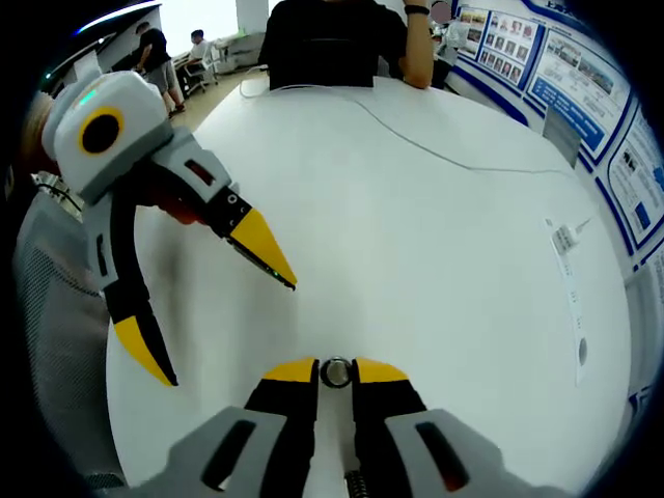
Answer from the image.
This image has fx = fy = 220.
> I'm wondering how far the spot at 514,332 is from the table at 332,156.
28 cm.
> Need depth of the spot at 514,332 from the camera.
15 cm.
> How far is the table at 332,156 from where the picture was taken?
24 cm.
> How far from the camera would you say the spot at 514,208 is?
23 cm.
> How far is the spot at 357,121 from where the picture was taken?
29 cm.
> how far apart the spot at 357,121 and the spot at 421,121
12 cm.
